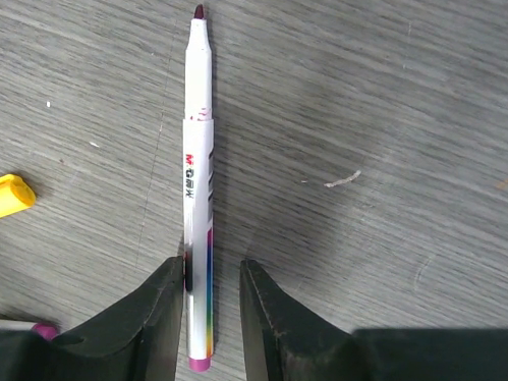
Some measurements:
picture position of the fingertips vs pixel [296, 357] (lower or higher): higher
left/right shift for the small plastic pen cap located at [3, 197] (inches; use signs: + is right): -3.0
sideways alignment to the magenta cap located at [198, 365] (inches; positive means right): -0.2
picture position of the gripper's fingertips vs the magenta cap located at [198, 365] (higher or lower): higher
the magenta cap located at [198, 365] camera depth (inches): 6.3
